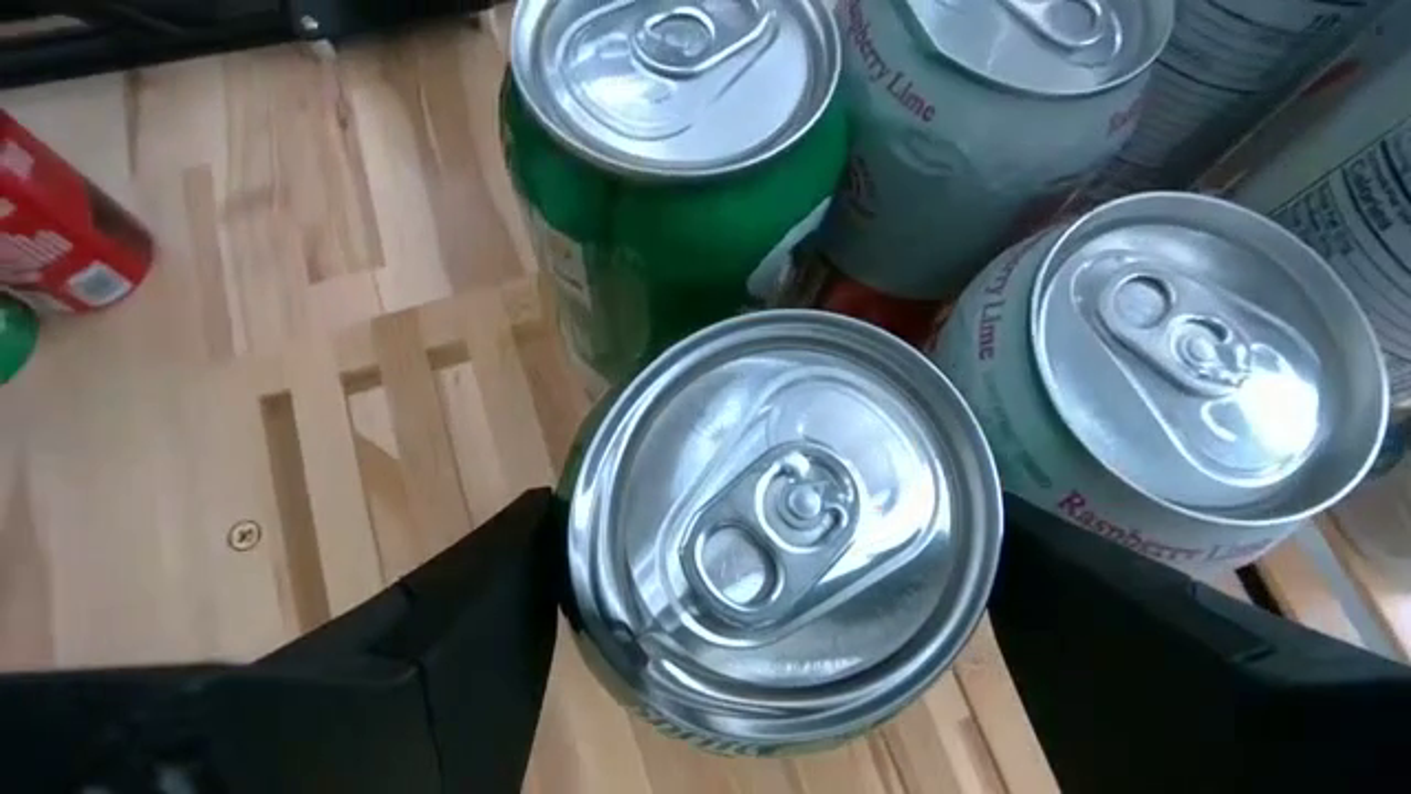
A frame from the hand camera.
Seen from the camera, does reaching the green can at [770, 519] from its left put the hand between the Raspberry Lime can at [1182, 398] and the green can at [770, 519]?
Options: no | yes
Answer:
no
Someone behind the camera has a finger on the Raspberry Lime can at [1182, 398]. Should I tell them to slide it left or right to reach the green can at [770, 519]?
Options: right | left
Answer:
left
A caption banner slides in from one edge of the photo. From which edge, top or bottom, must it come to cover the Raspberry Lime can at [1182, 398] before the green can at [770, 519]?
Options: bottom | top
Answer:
top
